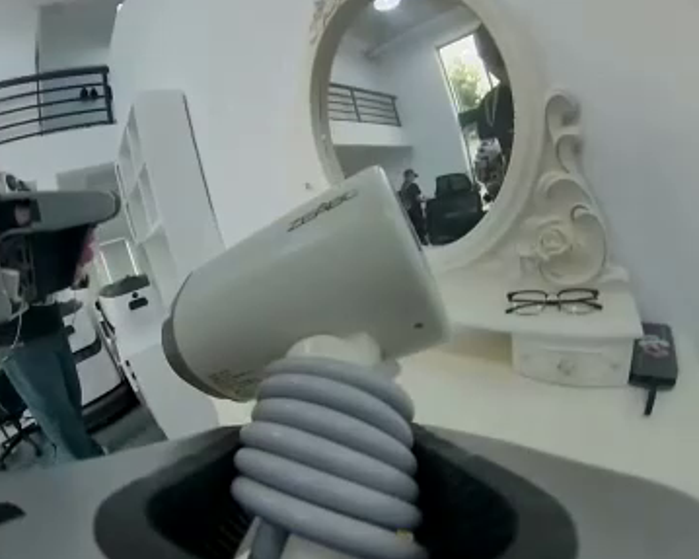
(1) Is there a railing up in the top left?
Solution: Yes, a dark one.
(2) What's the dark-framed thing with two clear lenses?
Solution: It's a pair of glasses.
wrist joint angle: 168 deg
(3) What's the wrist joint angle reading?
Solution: 168 deg
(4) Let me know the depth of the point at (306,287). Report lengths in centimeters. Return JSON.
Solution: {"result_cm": 9.8}
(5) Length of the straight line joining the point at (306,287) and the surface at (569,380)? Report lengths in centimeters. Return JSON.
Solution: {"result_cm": 43.8}
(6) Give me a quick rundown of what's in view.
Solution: A light-coloured hair dryer with a coiled grey cord around its handle fills the foreground. Behind it is a white vanity with an ornate oval mirror, a pair of glasses and a small drawer. A person in blue trousers, some white shelving and a dark balcony railing are on the left.
